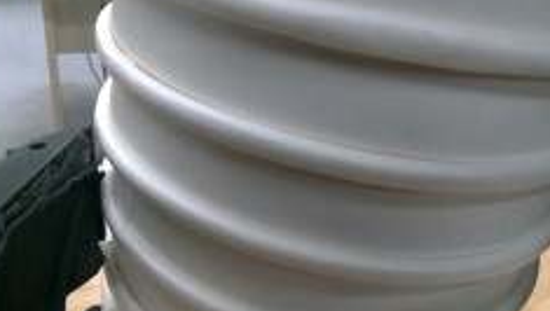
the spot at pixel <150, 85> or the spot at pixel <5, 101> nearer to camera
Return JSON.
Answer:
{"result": "spot at pixel <150, 85>"}
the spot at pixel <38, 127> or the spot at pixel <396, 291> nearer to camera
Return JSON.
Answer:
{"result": "spot at pixel <396, 291>"}
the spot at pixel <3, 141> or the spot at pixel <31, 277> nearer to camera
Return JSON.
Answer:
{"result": "spot at pixel <31, 277>"}
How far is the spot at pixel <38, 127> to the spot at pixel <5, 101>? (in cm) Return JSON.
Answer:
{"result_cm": 24.7}
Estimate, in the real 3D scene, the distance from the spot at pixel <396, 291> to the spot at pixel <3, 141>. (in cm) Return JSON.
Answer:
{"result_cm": 178.7}
